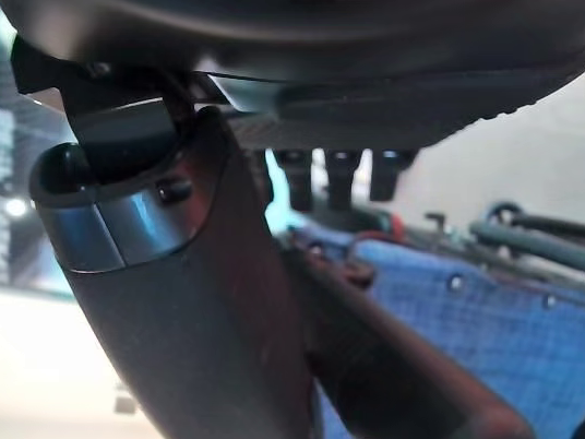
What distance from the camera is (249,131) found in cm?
8.6

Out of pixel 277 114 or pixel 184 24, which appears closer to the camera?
pixel 184 24

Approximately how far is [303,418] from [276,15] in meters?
0.079

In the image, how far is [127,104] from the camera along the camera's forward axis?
5.6cm

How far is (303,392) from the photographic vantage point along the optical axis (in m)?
0.075

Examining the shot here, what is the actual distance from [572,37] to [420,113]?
0.025 m

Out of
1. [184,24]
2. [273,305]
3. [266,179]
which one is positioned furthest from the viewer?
[266,179]

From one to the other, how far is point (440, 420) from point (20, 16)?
10.4 cm

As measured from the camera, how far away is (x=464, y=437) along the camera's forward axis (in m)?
0.066

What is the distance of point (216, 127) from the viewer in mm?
62

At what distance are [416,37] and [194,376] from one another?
2.68 inches

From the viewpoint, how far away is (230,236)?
59 mm

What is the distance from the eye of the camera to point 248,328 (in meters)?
0.061

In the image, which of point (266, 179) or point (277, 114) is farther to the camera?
point (266, 179)

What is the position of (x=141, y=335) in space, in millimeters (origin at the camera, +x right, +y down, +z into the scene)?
(-27, 21, 59)

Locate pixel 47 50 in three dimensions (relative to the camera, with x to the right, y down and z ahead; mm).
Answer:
(-37, -25, 53)

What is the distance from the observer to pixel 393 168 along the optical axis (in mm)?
134
